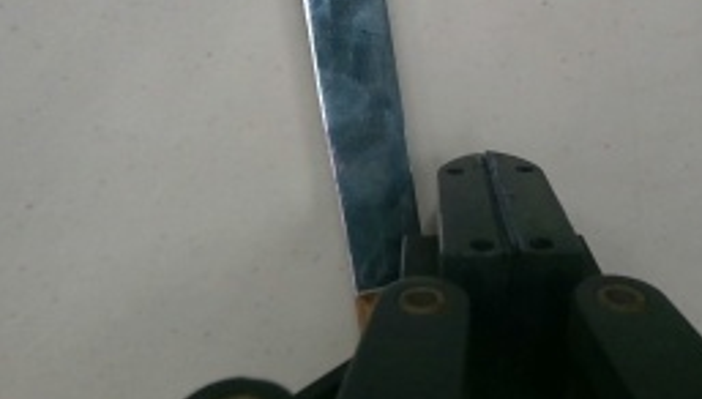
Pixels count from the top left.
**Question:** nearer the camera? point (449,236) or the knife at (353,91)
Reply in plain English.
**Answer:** Point (449,236) is closer to the camera.

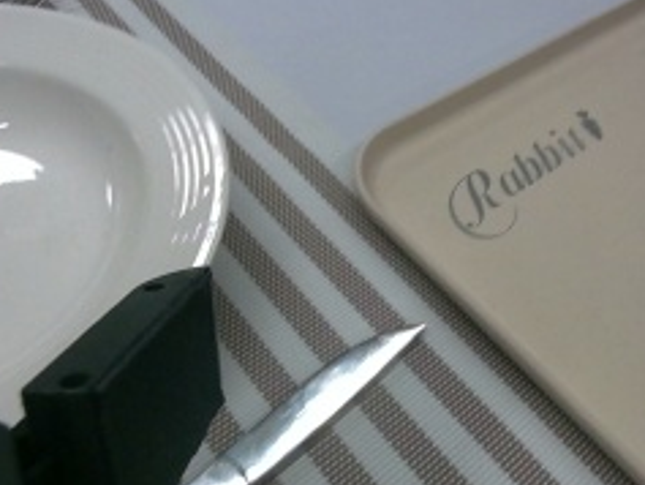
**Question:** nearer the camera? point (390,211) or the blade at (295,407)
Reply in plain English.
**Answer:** The blade at (295,407) is closer to the camera.

